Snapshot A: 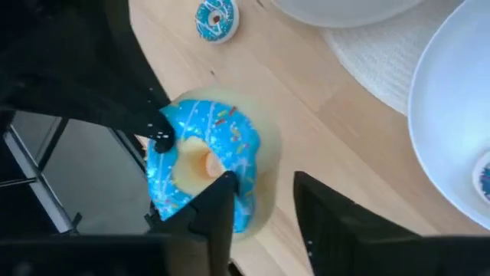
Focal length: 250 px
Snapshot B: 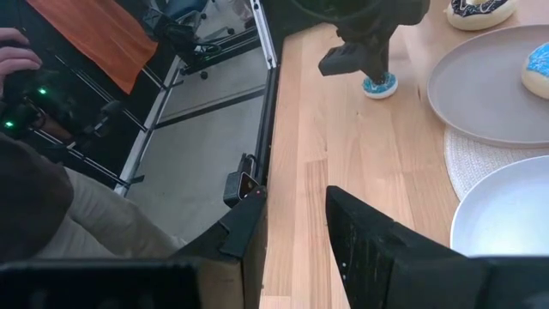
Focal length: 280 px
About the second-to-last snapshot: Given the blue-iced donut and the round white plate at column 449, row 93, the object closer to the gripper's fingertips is the round white plate.
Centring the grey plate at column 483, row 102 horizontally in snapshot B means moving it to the left.
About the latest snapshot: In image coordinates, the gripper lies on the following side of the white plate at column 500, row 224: left.
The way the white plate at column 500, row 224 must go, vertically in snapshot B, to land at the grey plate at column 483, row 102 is up.
